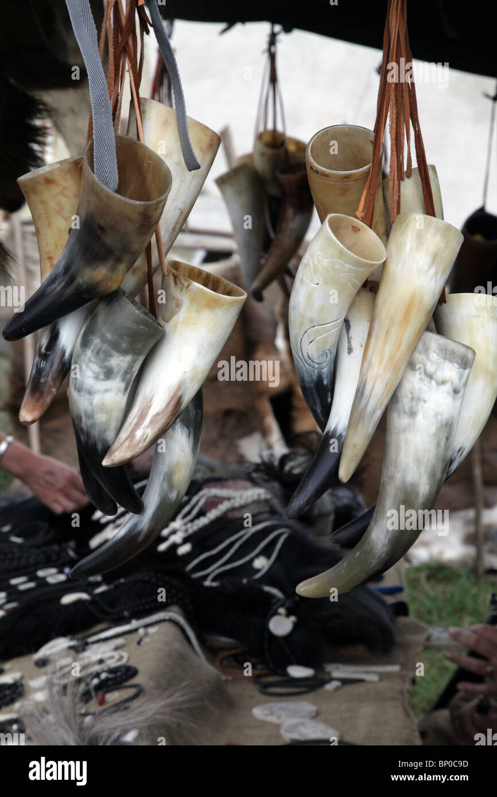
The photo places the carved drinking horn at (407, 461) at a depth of 3.5 ft.
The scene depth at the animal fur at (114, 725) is 5.2 ft.
